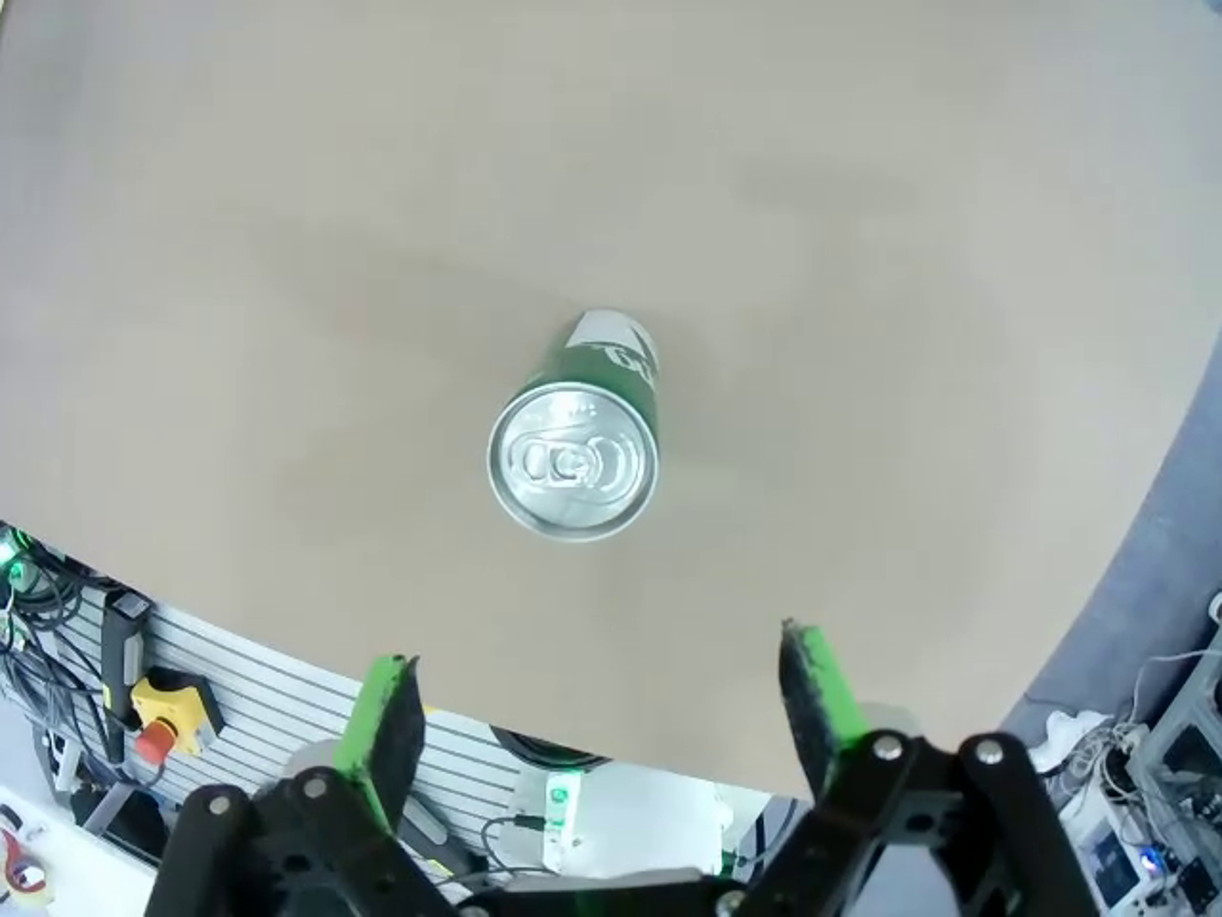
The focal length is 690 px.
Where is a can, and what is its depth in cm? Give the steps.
Pixel: (575, 457)
Edges: (495, 425), (657, 425)
Span in pixels = 657 - 495 = 162 px
True span ~ 4.9 cm
Depth = focal length * true span / span in pixels = 690 * 4.9 / 162 = 20.9 cm
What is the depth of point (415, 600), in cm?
38.9
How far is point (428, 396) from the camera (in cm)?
33.8
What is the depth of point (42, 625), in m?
0.538
